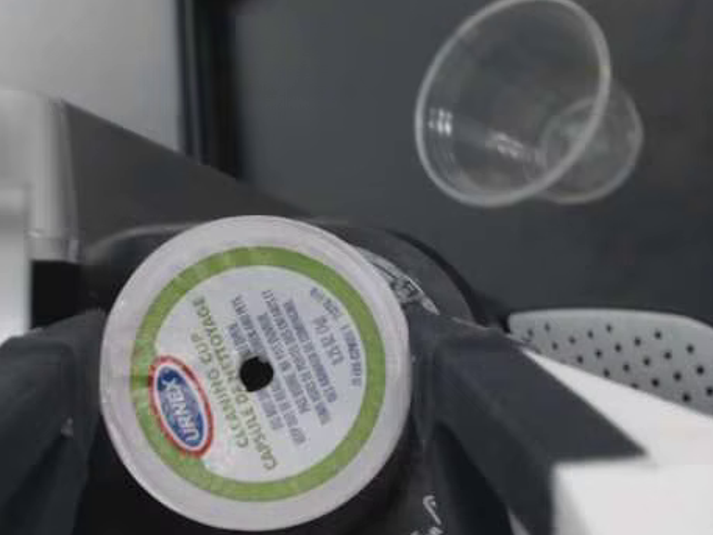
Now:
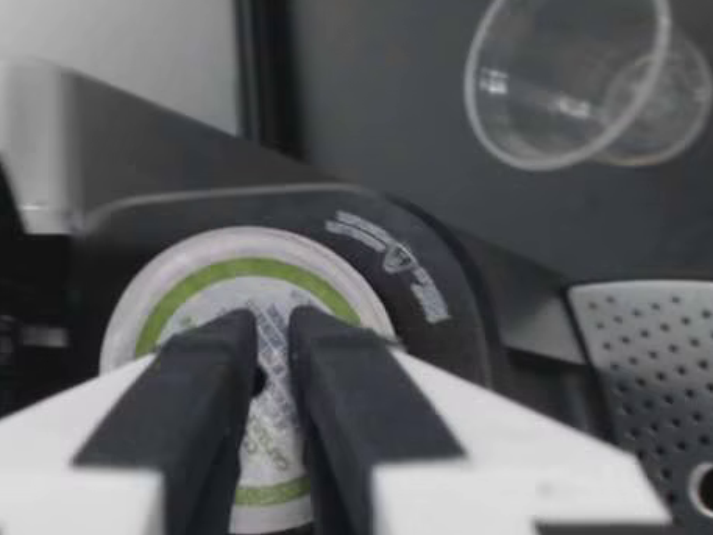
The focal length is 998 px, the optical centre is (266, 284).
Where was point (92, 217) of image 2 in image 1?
[97, 246]
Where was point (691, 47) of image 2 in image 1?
[623, 93]
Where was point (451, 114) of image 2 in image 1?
[394, 149]
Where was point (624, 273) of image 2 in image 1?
[560, 304]
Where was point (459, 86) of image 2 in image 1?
[408, 125]
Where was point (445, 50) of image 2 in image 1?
[388, 88]
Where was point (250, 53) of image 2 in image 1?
[195, 84]
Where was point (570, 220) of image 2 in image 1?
[508, 253]
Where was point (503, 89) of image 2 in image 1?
[449, 129]
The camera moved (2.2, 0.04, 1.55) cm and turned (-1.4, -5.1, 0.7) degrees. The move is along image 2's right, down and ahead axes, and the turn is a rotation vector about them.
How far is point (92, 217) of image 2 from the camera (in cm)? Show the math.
In image 1: (97, 246)
Lens distortion: small
With the camera's turn undone = (97, 246) rotated by (1.4, 5.1, -0.7) degrees = (187, 224)
Shift in x = 187 - 92 = 95 px
Pixels from centre = 187 - 266 = -79 px
Depth = (focal length * move right - pixels from centre * move ahead) / shift = (998 * 2.2 - (-79) * 1.55) / 95 = (2195.6 - (-122.45)) / 95 = 2318.05 / 95 = 24.4 cm
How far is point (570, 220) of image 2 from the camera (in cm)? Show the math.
In image 1: (508, 253)
Lens distortion: small
With the camera's turn undone = (508, 253) rotated by (1.4, 5.1, -0.7) degrees = (604, 224)
Shift in x = 604 - 570 = 34 px
Pixels from centre = 604 - 266 = 338 px
Depth = (focal length * move right - pixels from centre * move ahead) / shift = (998 * 2.2 - 338 * 1.55) / 34 = (2195.6 - 523.9) / 34 = 1671.7 / 34 = 49.2 cm
